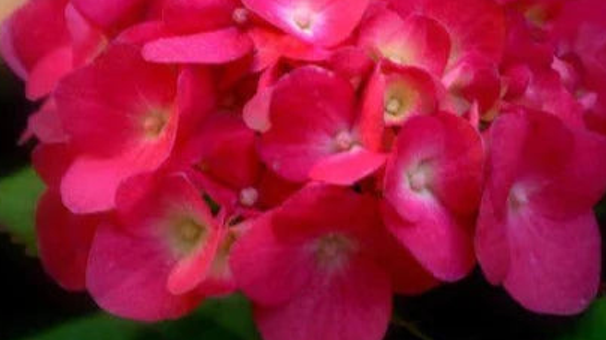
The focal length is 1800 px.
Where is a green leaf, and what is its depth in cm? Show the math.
Pixel: (12, 205)
Edge pixels: (2, 178), (33, 253)
Apparent size = √((33 − 2)² + (253 − 178)²) = 81 px
Physical size ≈ 1.9 cm
Distance from the camera = focal length × physical size ÷ apparent size = 1800 × 1.9 ÷ 81 = 42.2 cm
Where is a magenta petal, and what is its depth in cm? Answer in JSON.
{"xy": [329, 322], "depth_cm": 35.1}
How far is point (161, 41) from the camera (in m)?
0.348
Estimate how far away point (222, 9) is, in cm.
35.5
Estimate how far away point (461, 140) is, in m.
0.340
